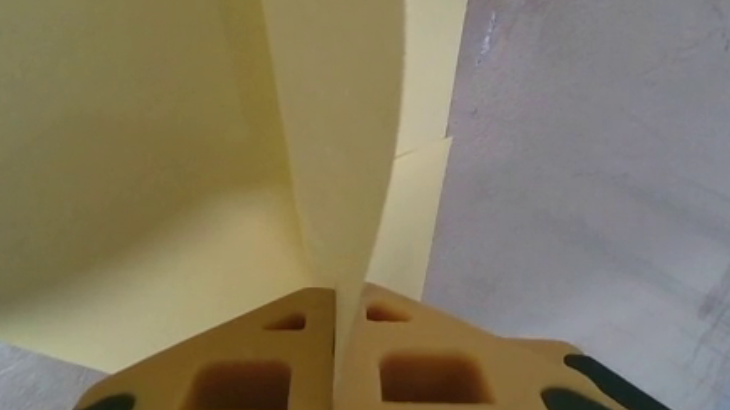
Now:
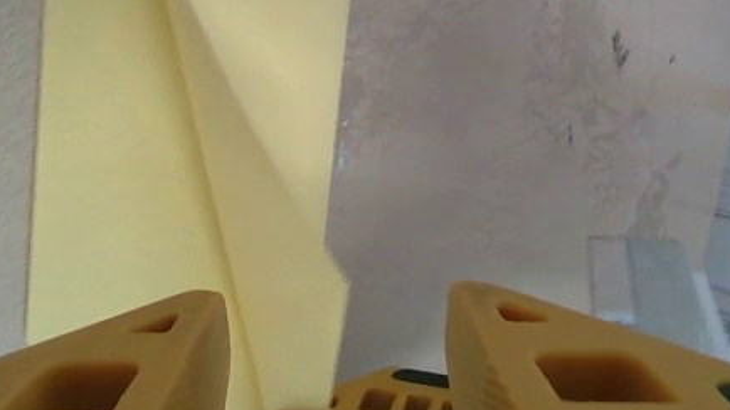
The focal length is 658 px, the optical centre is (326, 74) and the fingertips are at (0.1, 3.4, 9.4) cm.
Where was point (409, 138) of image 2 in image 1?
[574, 21]
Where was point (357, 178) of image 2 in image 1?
[502, 69]
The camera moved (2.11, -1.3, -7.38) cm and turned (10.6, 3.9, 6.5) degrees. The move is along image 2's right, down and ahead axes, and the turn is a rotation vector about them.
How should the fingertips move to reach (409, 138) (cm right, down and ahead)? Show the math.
In image 1: (574, 21)
Lens distortion: small
Corrected for the turn = (574, 21) rotated by (-10.6, -3.9, -6.5) degrees = (523, 118)
Disparity in x = 523 - 409 = 114 px
Pixels from centre = 523 - 326 = 197 px
Depth = (focal length × move right - pixels from centre × move ahead) / disparity = (658 × 2.11 - 197 × (-7.38)) / 114 = (1388.38 - (-1453.86)) / 114 = 2842.24 / 114 = 24.9 cm
Right of the camera = (x - centre x) × depth / focal length = (409 - 326) × 24.9 / 658 = 3.1 cm
Down from the camera = (y - centre y) × depth / focal length = (138 - 74) × 24.9 / 658 = 2.4 cm
Offset = (right, down, depth) - fingertips = (3.1, 2.4, 24.9) - (0.1, 3.4, 9.4) = (3.0, -1.0, 15.5) cm
If I closed now, would that point be between the fingertips? no
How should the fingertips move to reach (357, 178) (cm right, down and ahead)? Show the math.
In image 1: (502, 69)
Lens distortion: small
Corrected for the turn = (502, 69) rotated by (-10.6, -3.9, -6.5) degrees = (462, 173)
Disparity in x = 462 - 357 = 105 px
Pixels from centre = 462 - 326 = 136 px
Depth = (focal length × move right - pixels from centre × move ahead) / disparity = (658 × 2.11 - 136 × (-7.38)) / 105 = (1388.38 - (-1003.68)) / 105 = 2392.06 / 105 = 22.8 cm
Right of the camera = (x - centre x) × depth / focal length = (357 - 326) × 22.8 / 658 = 1.1 cm
Down from the camera = (y - centre y) × depth / focal length = (178 - 74) × 22.8 / 658 = 3.6 cm
Offset = (right, down, depth) - fingertips = (1.1, 3.6, 22.8) - (0.1, 3.4, 9.4) = (1.0, 0.2, 13.4) cm
If I closed now, would that point be between the fingertips? no
